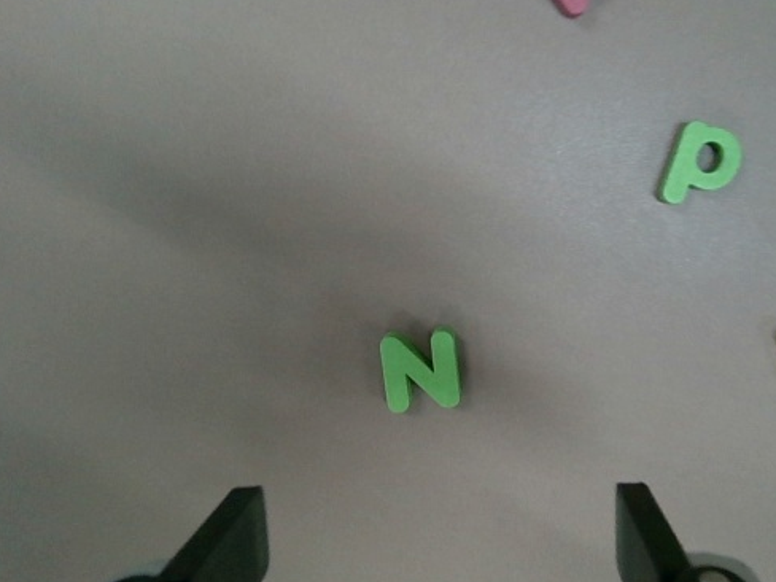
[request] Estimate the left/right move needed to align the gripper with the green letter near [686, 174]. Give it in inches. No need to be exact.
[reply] Right: 4in.
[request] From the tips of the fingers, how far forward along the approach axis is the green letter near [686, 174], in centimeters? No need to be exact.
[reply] 8cm.
